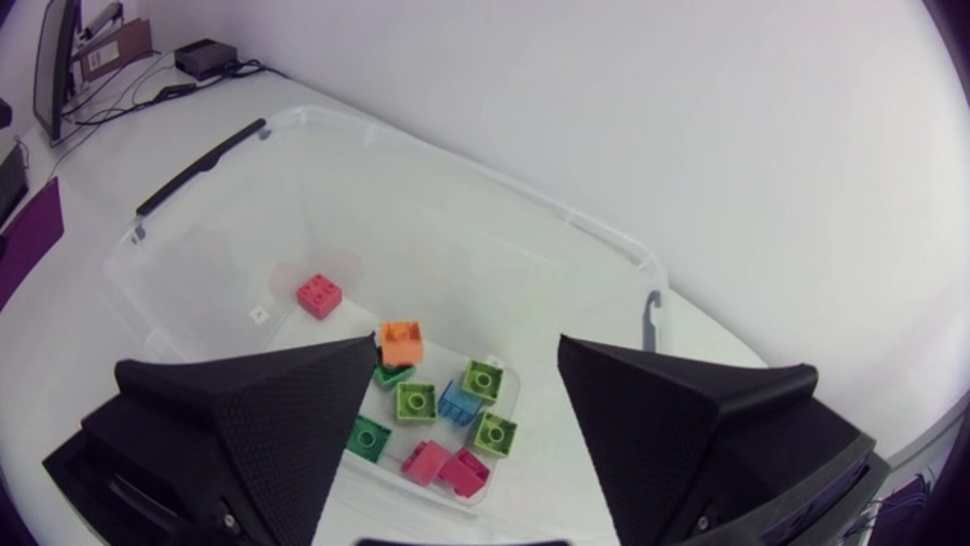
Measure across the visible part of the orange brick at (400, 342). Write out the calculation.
Real size: about 3.6 cm
Edge pixels: (400, 322), (400, 366)
Size in the image = 366 - 322 = 44 px
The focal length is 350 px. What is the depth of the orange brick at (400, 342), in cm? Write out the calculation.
Depth = focal length * real size / size in the image = 350 * 3.6 / 44 = 28.6 cm
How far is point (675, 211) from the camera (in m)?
0.410
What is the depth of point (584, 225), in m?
0.207
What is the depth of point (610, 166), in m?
0.426
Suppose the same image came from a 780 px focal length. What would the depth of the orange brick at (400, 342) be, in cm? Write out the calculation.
Depth = focal length * real size / size in the image = 780 * 3.6 / 44 = 63.8 cm
